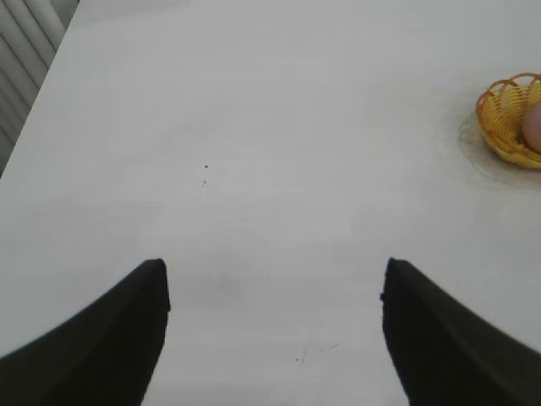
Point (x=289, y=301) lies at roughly 35.3cm from the camera.
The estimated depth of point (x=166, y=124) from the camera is 47.9cm.
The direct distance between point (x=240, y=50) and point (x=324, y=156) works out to 20.4cm.
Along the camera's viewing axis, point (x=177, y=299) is 35.9cm out.
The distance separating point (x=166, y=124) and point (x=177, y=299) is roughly 20.5cm.
